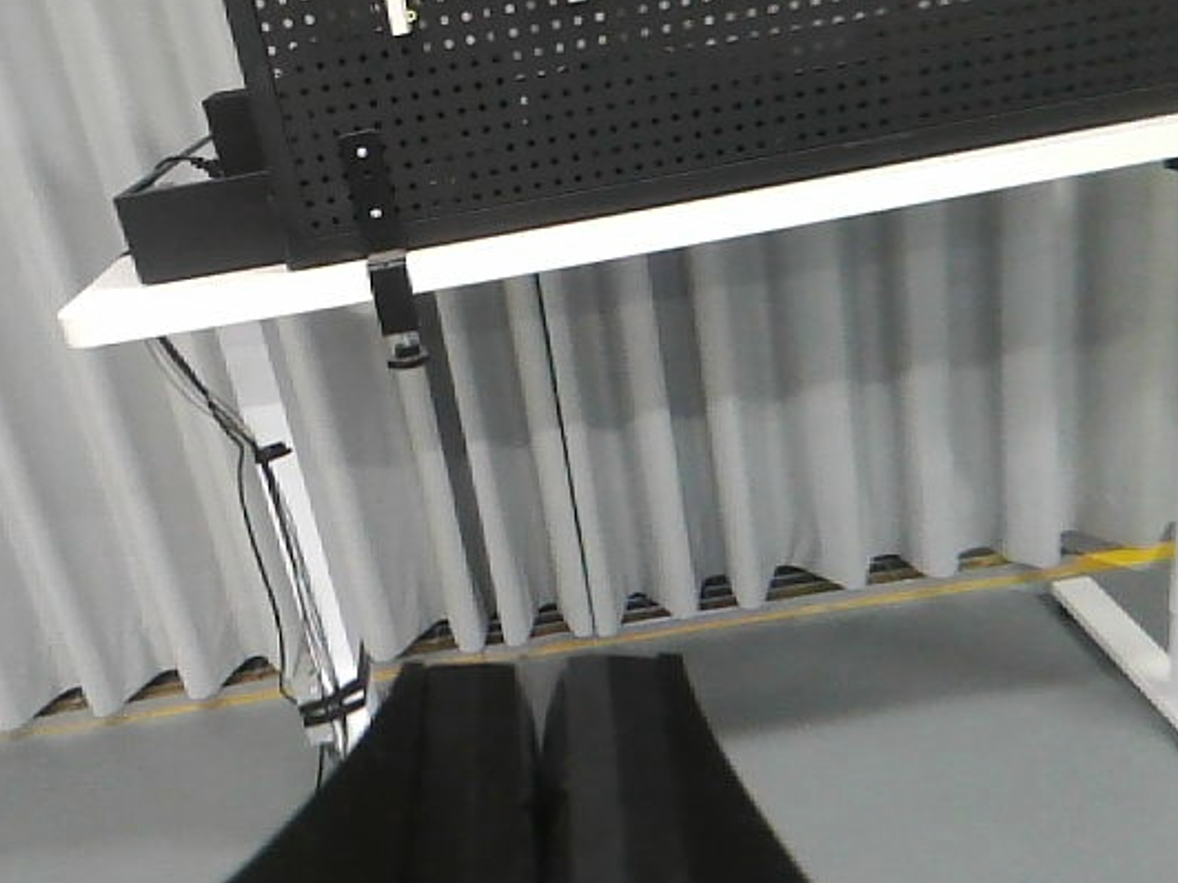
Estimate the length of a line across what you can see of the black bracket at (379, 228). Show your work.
Physical size ≈ 18.1 cm
Edge pixels: (357, 131), (412, 367)
Size in pixels = √((412 − 357)² + (367 − 131)²) = 242 px
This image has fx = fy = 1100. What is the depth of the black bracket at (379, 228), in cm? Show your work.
Distance from the camera = focal length × physical size ÷ size in pixels = 1100 × 18.1 ÷ 242 = 82.3 cm
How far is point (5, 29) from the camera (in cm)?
143.7
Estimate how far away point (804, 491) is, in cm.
175.9
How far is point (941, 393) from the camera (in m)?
1.676
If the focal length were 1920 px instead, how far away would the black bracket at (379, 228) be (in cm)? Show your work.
Distance from the camera = focal length × physical size ÷ size in pixels = 1920 × 18.1 ÷ 242 = 143.6 cm
